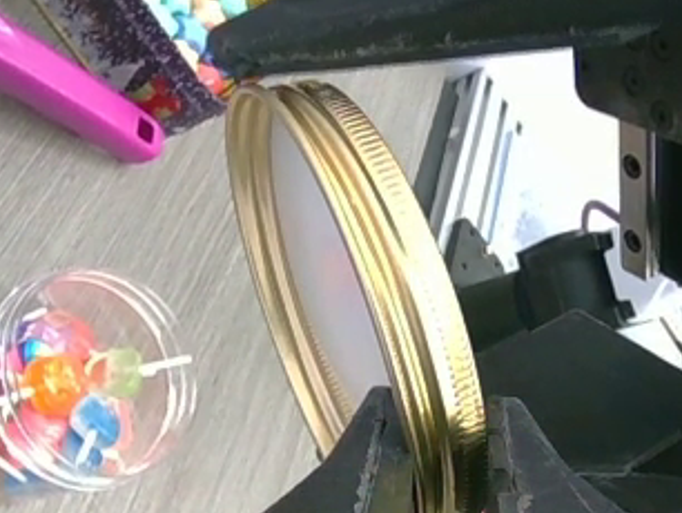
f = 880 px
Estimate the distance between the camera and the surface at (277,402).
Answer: approx. 495 mm
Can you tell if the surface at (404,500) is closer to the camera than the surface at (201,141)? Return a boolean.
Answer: true
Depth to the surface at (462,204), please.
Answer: approx. 732 mm
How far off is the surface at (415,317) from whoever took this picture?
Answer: approx. 112 mm
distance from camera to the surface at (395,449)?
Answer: approx. 112 mm
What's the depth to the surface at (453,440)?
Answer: approx. 116 mm
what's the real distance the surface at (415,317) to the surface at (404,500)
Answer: approx. 23 mm
